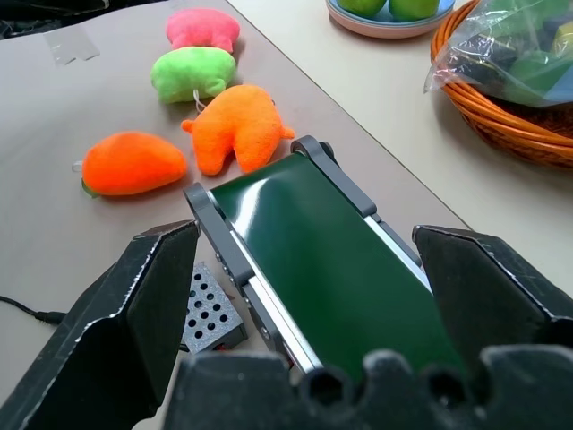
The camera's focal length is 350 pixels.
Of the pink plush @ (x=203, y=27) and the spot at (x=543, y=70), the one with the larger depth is the pink plush @ (x=203, y=27).
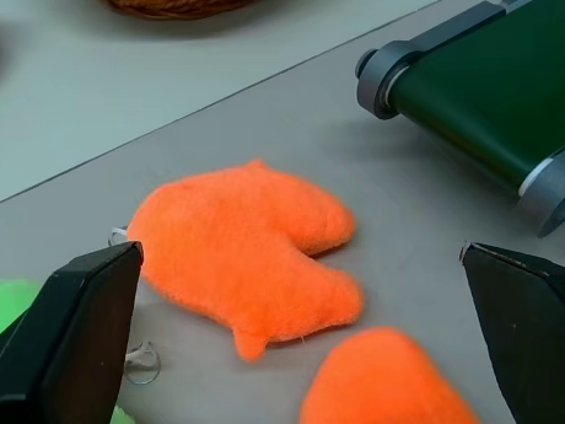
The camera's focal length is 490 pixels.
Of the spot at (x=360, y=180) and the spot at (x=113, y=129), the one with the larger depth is the spot at (x=113, y=129).
